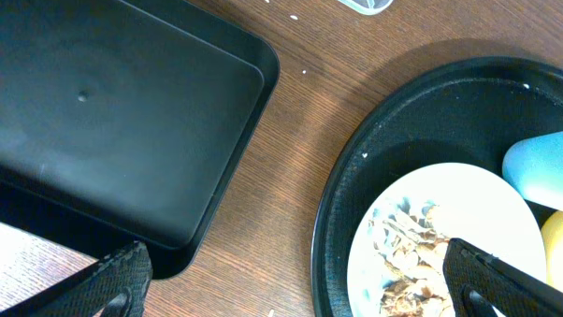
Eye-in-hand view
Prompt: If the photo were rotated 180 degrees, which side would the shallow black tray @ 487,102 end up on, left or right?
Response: left

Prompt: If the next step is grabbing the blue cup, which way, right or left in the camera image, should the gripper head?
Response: right

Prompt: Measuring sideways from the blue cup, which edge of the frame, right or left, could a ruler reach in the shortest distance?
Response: right

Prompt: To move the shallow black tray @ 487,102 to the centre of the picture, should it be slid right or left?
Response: left

